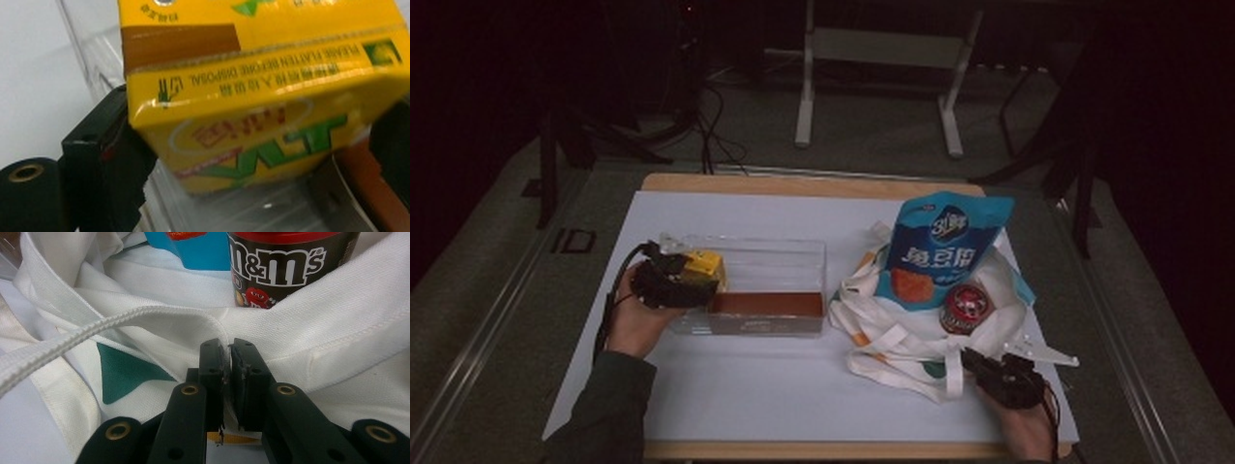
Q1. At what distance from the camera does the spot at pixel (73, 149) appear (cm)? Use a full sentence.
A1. The camera is separated from the spot at pixel (73, 149) by 7 centimeters.

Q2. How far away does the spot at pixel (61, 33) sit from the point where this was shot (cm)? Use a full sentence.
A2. The scene depth at the spot at pixel (61, 33) is 22 centimeters.

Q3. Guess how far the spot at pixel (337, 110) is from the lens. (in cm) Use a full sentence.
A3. Looking through the camera, the spot at pixel (337, 110) is about 8 centimeters away.

